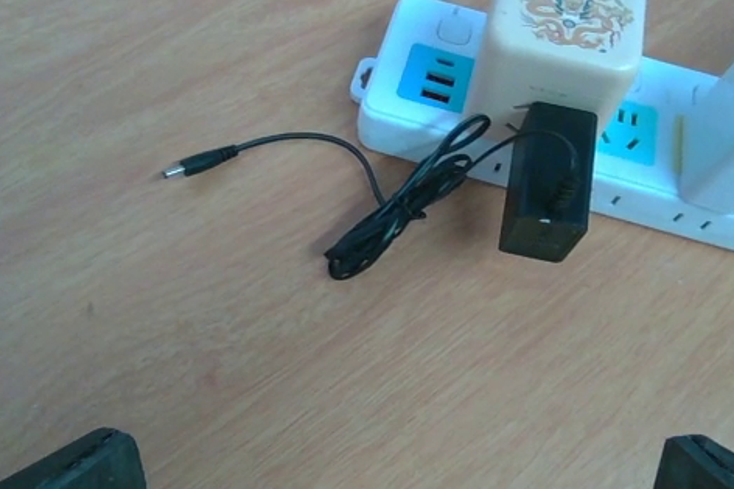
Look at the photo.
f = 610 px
Would the socket at (417,120) have to shift right in the image to move horizontally toward the cream cube adapter at (565,30)?
1: yes
2: no

1: yes

If the small black adapter at (548,179) were shoved straight toward the socket at (417,120), which way would it slide in the camera's view, right or left?
1: right
2: left

2: left

With x set to the cream cube adapter at (565,30)'s center column, would img[:, x:] contain the thin black lead at (389,218)'s center?
1: yes
2: no

2: no

If a printer prints this photo starting from its top edge, which of the cream cube adapter at (565,30) or the thin black lead at (389,218) gets printed first?
1: the cream cube adapter
2: the thin black lead

1: the cream cube adapter

If someone blew on the small black adapter at (548,179) from the side facing the middle of the photo, which way would it drift in the image, left or right?
1: right
2: left

1: right

